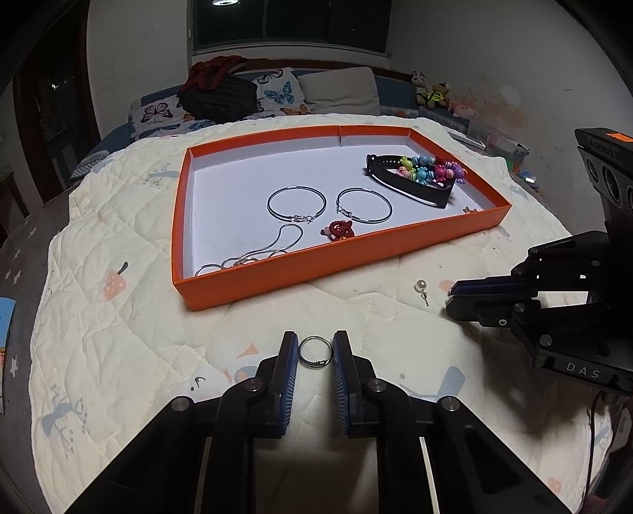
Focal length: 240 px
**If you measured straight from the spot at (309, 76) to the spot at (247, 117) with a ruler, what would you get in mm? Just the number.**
554

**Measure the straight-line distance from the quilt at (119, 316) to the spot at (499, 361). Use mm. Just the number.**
262

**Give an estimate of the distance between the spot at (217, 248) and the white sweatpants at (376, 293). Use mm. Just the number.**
Not visible

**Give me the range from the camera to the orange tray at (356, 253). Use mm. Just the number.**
150

